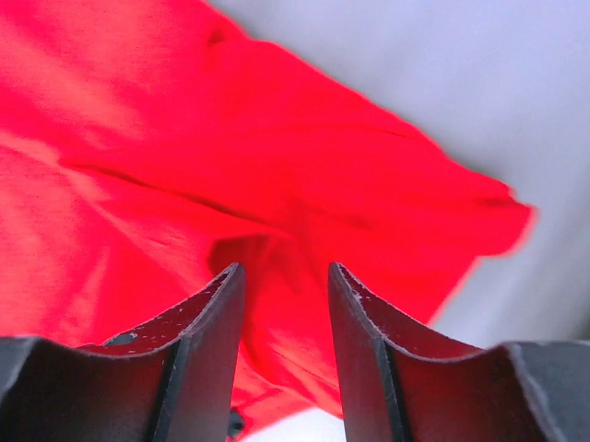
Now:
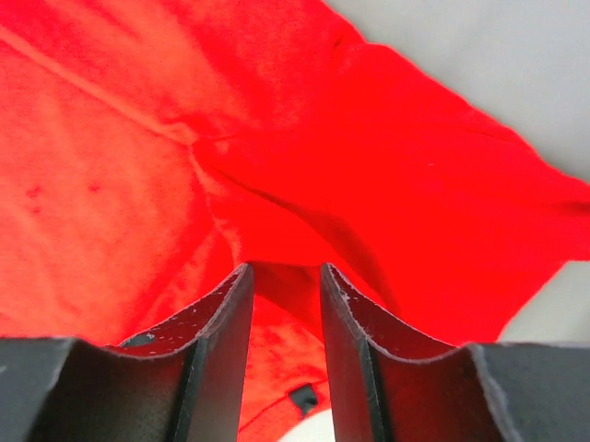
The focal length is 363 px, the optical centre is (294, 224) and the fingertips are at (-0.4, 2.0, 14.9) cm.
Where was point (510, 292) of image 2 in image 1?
[428, 293]
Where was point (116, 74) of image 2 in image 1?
out of view
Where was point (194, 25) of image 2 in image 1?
[40, 27]
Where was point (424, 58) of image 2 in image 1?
[317, 56]
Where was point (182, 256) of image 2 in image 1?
[83, 267]
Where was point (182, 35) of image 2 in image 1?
[26, 40]
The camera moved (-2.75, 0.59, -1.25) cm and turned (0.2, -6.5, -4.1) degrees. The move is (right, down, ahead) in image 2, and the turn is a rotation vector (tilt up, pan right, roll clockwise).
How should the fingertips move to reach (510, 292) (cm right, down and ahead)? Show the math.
Match in image 1: (428, 293)
Lens distortion: small
Without the rotation = (428, 293) rotated by (-0.2, 6.5, 4.1) degrees = (471, 309)
Shift in x = 471 − 510 = -39 px
Pixels from centre = 471 − 294 = 177 px
Depth = (focal length × move right − pixels from centre × move ahead) ÷ shift = (363 × (-2.75) − 177 × (-1.25)) ÷ (-39) = (-998.25 − (-221.25)) ÷ (-39) = -777 ÷ (-39) = 19.9 cm
Right of the camera ≈ 12.0 cm
Down from the camera ≈ 3.8 cm
Offset = (right, down, depth) − fingertips = (12.0, 3.8, 19.9) − (-0.4, 2.0, 14.9) = (12.4, 1.8, 5.0) cm
Between the fingers? no
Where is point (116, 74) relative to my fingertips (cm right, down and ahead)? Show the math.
Match in image 1: out of view, so can't triangulate
Depth by eye ≈ 17.5 cm
Right of the camera = (x − centre x) × depth ÷ focal length = (116 − 294) × 17.5 ÷ 363 = -8.6 cm
Down from the camera = (y − centre y) × depth ÷ focal length = (74 − 224) × 17.5 ÷ 363 = -7.2 cm
Offset = (right, down, depth) − fingertips = (-8.6, -7.2, 17.5) − (-0.4, 2.0, 14.9) = (-8.2, -9.2, 2.6) cm
Between the fingers? no
